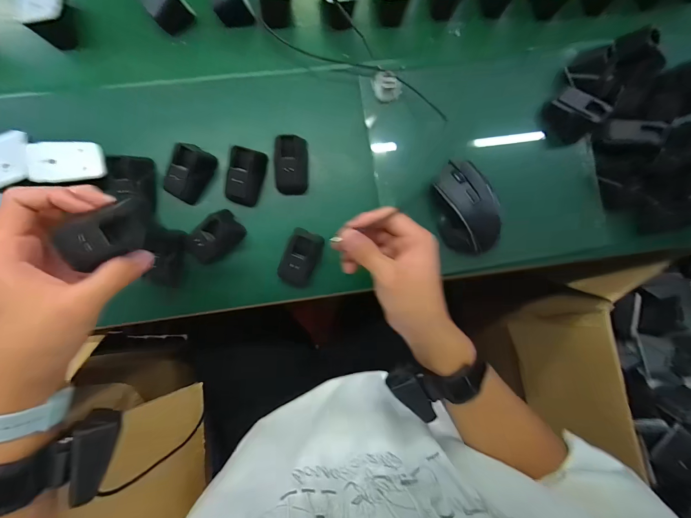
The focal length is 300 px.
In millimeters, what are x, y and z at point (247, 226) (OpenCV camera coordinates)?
(-130, -43, 397)

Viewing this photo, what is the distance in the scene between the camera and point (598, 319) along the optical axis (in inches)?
18.22

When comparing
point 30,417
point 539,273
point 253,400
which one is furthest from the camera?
point 539,273

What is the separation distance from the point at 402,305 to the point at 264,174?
24.3cm

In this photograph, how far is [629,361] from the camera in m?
0.486

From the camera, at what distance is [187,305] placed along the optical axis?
39.4 cm

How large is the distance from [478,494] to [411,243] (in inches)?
8.80

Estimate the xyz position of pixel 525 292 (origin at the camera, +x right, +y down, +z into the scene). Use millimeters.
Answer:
(352, 65, 586)

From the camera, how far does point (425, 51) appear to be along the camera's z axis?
42.2 centimetres

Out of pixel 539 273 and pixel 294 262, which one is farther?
pixel 539 273

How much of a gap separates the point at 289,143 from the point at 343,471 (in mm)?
358

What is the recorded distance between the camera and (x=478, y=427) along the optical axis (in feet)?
1.059

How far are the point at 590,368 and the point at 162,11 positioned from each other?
778 millimetres

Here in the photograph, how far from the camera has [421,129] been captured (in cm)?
38.8

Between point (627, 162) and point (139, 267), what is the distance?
0.589 metres

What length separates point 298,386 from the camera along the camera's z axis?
51.2 cm

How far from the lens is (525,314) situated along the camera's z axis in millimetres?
590

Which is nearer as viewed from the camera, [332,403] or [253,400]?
[332,403]

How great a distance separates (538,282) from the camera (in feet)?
1.859

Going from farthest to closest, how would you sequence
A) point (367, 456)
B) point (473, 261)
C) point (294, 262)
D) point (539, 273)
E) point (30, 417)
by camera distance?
point (539, 273) > point (473, 261) > point (294, 262) > point (367, 456) > point (30, 417)

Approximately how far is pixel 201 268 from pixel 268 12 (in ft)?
1.119

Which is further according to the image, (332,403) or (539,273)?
(539,273)

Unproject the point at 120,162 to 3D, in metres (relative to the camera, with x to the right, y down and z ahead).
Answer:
(-0.262, -0.113, 0.350)
